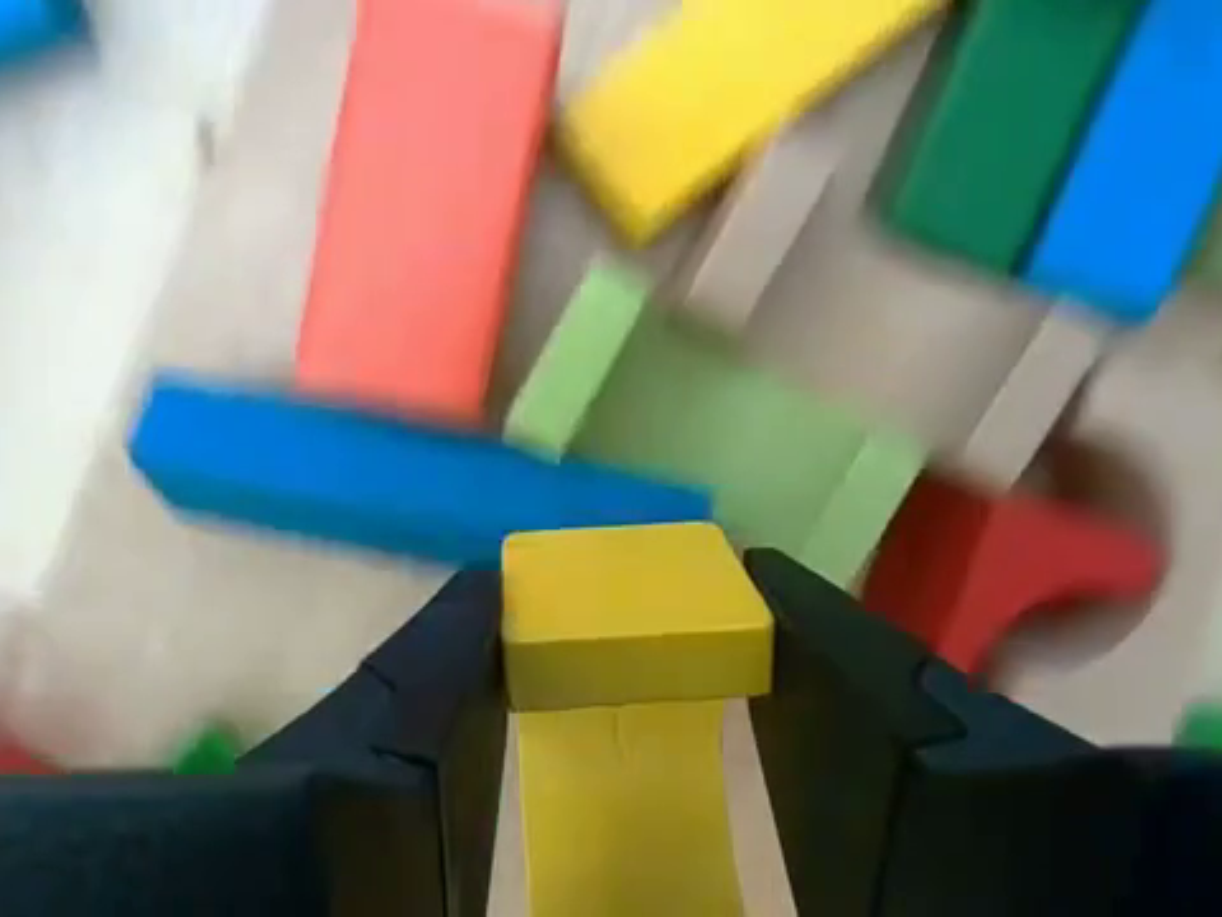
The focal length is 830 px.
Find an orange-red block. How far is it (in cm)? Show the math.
Location: (454, 59)
Endpoints: (328, 179), (524, 216)
Size in the image = √((524 − 328)² + (216 − 179)²) = 199 px
Real size ≈ 2.9 cm
Distance = focal length × real size ÷ size in the image = 830 × 2.9 ÷ 199 = 12.1 cm
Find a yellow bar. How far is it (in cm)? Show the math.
Location: (625, 798)
Endpoints: (522, 822), (726, 807)
Size in the image = √((726 − 522)² + (822 − 807)²) = 205 px
Real size ≈ 2.4 cm
Distance = focal length × real size ÷ size in the image = 830 × 2.4 ÷ 205 = 9.7 cm
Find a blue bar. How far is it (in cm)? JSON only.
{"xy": [283, 462], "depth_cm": 12.7}
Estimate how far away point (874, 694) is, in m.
0.068
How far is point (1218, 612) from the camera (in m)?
0.165
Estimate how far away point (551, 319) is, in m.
0.151
